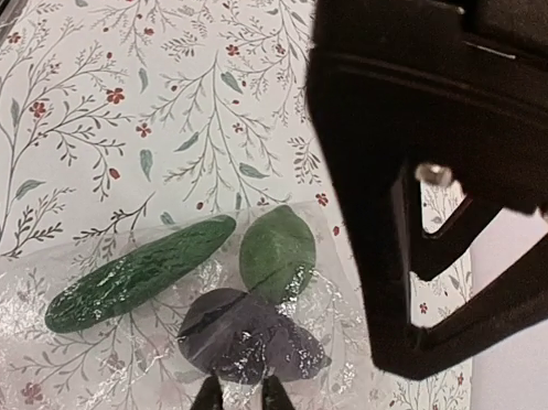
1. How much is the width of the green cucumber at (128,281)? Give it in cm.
My estimate is 3.8cm.
